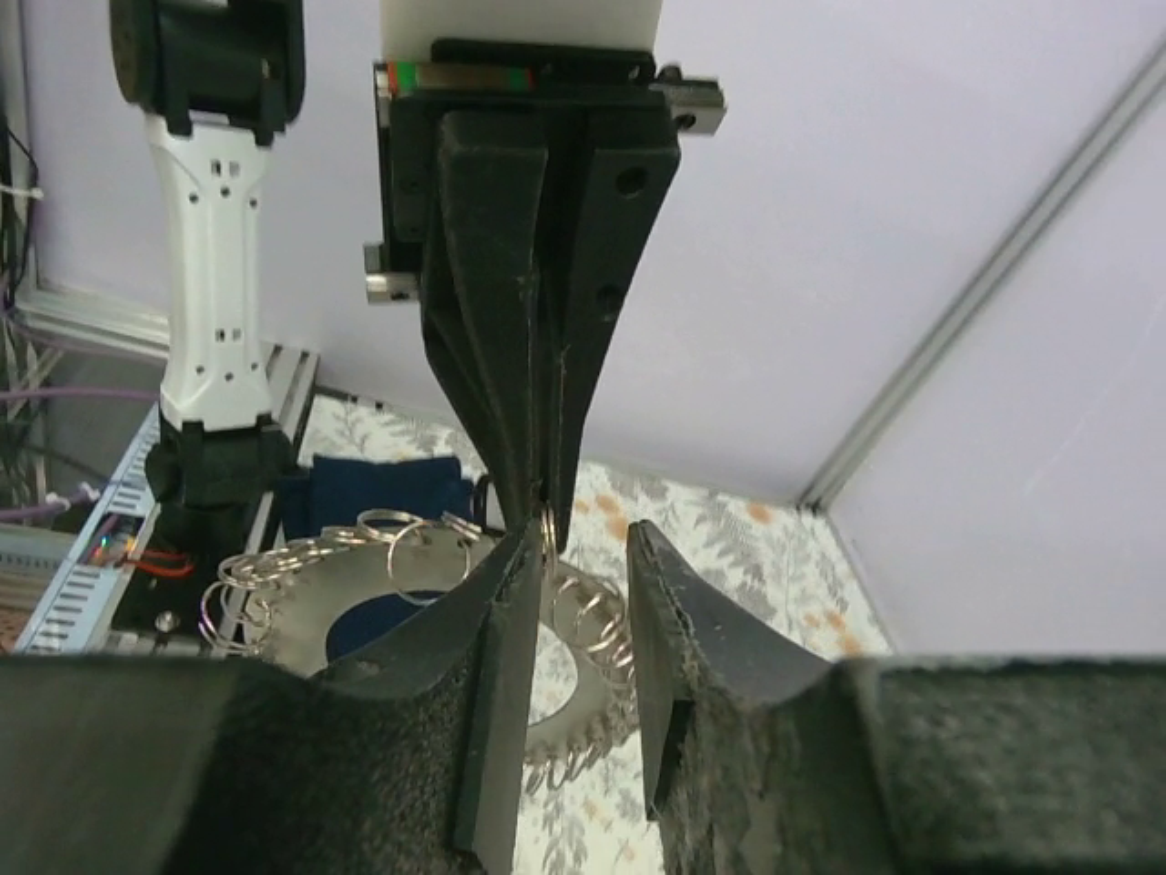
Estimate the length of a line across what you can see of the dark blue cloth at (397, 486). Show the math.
True size ≈ 16.9 cm
Opposite edges: (280, 500), (465, 479)
Apparent size = sqrt((465 - 280)^2 + (500 - 479)^2) = 186 px
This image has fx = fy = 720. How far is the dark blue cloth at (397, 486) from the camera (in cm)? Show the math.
Depth = focal length * true size / apparent size = 720 * 16.9 / 186 = 65.4 cm
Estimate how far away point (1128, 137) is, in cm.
75.0
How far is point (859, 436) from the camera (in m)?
1.005
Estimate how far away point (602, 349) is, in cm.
18.9
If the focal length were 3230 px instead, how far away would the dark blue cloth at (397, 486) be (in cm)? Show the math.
Depth = focal length * true size / apparent size = 3230 * 16.9 / 186 = 293.5 cm
